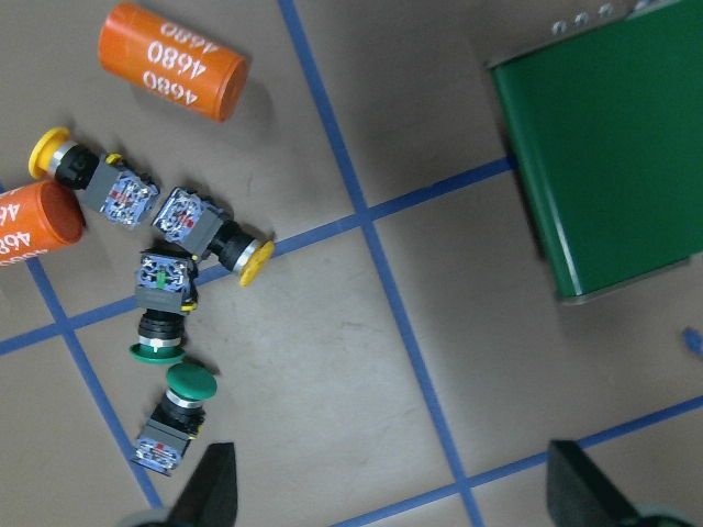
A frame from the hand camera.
The gripper lines up with the green button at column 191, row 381 by moving to the left.
Best lateral move for the gripper to line up with the orange cylinder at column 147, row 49: left.
the on-screen vertical direction for getting the green button to the orange cylinder is up
